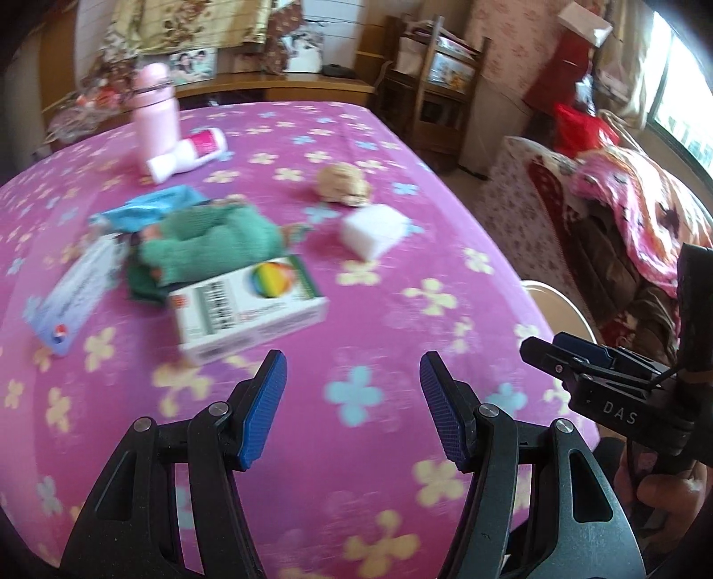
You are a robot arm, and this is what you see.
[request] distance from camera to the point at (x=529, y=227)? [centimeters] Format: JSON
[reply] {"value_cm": 74.2}
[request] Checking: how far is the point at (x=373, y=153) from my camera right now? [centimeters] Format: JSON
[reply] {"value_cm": 42.4}
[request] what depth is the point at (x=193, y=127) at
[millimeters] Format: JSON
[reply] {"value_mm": 420}
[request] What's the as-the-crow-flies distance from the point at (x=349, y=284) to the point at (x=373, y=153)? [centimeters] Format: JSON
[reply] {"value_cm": 29.8}
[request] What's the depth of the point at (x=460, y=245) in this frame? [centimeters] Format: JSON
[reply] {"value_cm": 30.6}
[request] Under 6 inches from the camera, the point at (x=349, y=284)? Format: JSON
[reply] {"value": false}
